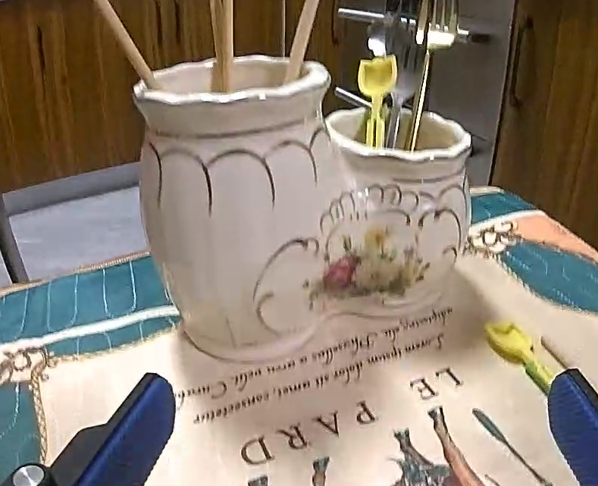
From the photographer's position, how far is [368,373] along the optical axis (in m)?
0.220

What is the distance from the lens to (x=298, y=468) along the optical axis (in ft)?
0.576

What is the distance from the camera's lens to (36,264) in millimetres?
1213

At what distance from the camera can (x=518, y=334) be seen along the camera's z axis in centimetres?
23.3

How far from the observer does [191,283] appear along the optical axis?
19.7cm

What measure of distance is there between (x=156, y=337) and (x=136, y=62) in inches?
5.60

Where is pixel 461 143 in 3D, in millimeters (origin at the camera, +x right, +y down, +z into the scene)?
(80, -50, 219)

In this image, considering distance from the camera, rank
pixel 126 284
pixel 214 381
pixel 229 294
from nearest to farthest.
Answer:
1. pixel 229 294
2. pixel 214 381
3. pixel 126 284

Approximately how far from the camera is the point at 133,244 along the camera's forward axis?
1.296 meters

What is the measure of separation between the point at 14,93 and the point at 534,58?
1467mm

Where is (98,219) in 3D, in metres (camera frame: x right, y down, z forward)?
(-0.655, -0.077, 1.420)

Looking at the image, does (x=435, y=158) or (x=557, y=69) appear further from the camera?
(x=557, y=69)

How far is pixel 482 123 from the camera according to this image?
747 mm

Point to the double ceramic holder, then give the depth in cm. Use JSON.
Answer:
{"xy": [302, 208], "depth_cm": 18.7}

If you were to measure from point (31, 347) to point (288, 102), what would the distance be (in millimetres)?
195

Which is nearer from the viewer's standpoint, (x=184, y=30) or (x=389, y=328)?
(x=389, y=328)

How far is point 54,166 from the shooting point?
1448 mm

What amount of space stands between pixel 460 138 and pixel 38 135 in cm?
153.1
